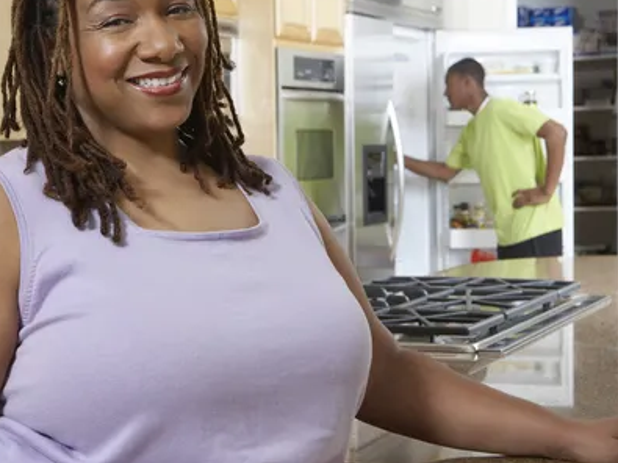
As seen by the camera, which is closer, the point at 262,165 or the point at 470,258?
the point at 262,165

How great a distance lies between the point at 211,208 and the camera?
3.69 feet

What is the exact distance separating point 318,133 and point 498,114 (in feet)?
3.07

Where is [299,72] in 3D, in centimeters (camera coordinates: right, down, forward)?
(-3, -54, 405)

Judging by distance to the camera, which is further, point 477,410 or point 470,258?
point 470,258

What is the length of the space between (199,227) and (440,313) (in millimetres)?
1057

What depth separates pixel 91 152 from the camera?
1.08 m

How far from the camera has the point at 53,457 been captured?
100cm

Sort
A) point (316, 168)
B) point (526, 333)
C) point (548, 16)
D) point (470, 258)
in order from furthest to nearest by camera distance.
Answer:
point (548, 16) > point (470, 258) > point (316, 168) > point (526, 333)

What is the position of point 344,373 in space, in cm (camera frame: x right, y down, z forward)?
(3, 13, 107)

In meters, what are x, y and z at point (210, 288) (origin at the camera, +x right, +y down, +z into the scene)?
(-0.08, 0.05, 1.01)

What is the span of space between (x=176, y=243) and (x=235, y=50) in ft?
9.86

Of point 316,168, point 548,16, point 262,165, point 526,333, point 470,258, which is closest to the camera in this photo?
point 262,165

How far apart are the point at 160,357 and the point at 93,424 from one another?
0.26 feet

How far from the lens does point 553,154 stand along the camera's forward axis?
465cm

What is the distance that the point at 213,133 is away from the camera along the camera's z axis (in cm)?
122

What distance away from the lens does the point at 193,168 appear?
3.87 feet

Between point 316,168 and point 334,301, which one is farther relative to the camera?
point 316,168

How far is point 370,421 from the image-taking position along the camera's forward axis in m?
1.31

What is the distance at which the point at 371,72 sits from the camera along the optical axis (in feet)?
15.0

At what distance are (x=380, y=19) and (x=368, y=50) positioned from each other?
0.20 metres

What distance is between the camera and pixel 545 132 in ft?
15.4

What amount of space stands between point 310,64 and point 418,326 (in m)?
2.32
